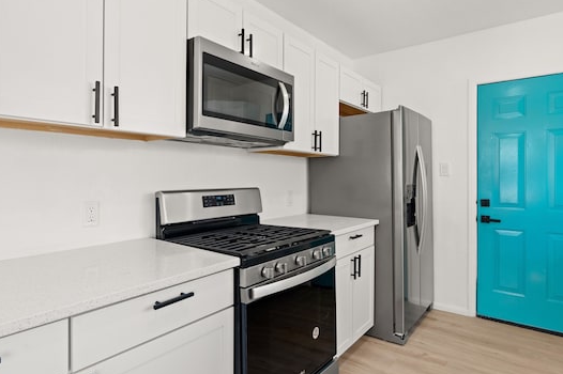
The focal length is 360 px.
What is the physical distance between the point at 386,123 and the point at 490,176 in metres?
1.16

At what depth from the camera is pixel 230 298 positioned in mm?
1462

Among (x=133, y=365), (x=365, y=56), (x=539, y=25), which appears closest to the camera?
(x=133, y=365)

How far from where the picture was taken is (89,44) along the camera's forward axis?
1301mm

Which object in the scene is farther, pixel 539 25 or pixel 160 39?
pixel 539 25

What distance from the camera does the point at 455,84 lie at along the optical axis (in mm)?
3305

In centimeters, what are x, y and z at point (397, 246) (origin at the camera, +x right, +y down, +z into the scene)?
(85, 43, 270)

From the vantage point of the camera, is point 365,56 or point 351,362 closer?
point 351,362

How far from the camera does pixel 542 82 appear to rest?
2.92 m

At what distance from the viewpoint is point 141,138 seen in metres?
1.75

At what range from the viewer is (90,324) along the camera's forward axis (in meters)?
0.99

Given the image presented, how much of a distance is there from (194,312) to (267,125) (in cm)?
110

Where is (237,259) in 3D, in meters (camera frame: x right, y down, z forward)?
(-0.18, 0.29, 1.46)

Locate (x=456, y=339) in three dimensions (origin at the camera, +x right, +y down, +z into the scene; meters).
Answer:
(1.32, 1.15, 2.81)

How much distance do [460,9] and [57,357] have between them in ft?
10.6

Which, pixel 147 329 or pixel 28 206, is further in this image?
pixel 28 206

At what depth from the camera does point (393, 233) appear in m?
2.71

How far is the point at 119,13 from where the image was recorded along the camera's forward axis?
139 cm

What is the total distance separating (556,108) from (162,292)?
125 inches

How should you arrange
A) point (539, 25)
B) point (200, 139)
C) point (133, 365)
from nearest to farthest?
point (133, 365), point (200, 139), point (539, 25)

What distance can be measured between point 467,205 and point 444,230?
0.98 ft

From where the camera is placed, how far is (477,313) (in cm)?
323

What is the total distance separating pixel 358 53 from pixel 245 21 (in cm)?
205
